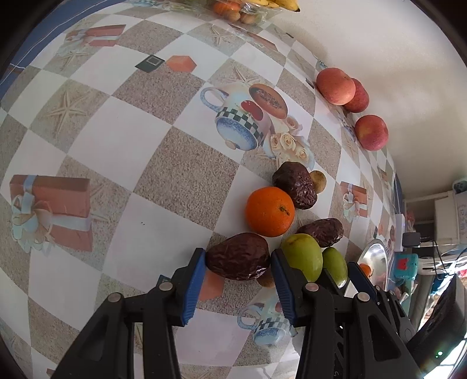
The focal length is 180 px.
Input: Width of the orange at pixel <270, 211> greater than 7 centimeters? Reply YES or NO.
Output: NO
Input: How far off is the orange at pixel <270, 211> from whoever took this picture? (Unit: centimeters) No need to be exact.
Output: 12 centimeters
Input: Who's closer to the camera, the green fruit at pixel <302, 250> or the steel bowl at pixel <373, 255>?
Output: The green fruit
